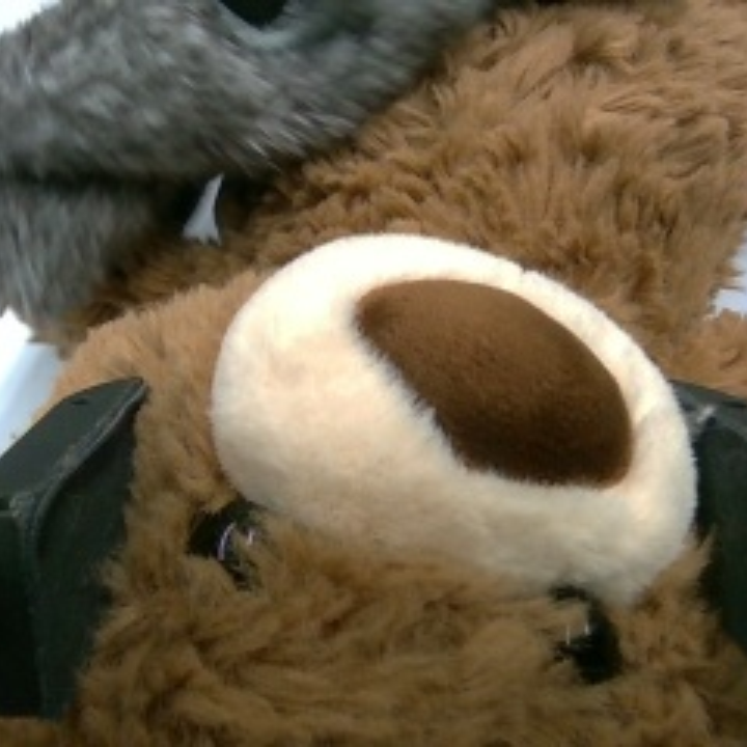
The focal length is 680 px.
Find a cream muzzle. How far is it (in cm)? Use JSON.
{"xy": [446, 406], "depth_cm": 7.4}
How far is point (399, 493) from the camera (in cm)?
7.2
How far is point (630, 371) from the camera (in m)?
0.080
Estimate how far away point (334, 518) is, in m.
0.074
